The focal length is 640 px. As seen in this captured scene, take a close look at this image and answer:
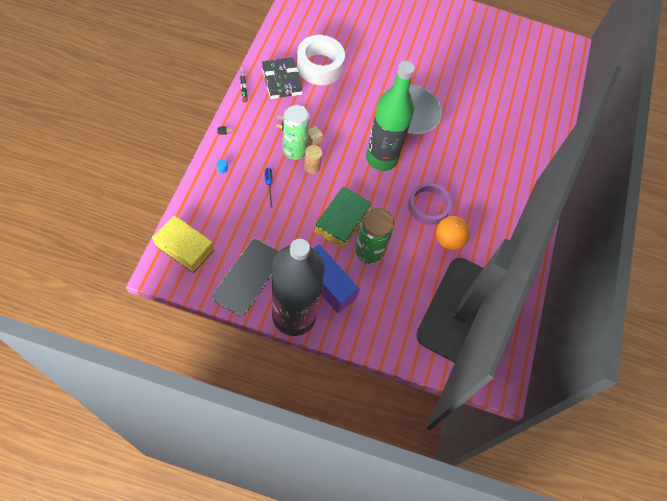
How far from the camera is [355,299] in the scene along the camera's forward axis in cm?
130.6

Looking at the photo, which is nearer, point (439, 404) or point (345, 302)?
point (439, 404)

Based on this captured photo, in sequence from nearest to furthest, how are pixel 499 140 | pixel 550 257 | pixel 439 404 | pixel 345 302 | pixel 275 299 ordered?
1. pixel 439 404
2. pixel 275 299
3. pixel 345 302
4. pixel 550 257
5. pixel 499 140

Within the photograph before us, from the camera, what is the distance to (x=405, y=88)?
1.230 meters

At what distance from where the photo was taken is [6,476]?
73.62 inches

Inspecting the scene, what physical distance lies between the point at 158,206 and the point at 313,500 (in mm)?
1177

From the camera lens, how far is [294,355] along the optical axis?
208.6 cm

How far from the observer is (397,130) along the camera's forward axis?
4.316 ft

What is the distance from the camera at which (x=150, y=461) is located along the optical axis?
1.915 m

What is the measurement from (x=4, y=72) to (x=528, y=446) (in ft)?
7.530

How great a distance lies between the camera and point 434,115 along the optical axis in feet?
4.942

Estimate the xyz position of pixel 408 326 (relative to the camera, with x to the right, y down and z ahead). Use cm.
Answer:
(15.1, 15.3, 129.6)

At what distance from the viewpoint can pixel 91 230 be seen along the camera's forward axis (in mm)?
2217

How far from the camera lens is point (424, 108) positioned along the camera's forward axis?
1.525 m

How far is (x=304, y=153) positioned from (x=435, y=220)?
327 mm

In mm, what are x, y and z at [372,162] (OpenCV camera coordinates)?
(88, -198, 1438)

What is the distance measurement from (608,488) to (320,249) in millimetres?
1356

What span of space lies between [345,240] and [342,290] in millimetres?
122

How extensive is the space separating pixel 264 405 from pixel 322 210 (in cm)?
62.5

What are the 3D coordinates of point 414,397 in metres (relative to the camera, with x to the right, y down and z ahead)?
(0.261, 0.472, 2.058)

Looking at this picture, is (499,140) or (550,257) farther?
(499,140)

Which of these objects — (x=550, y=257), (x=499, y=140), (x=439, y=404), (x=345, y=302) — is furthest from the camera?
(x=499, y=140)
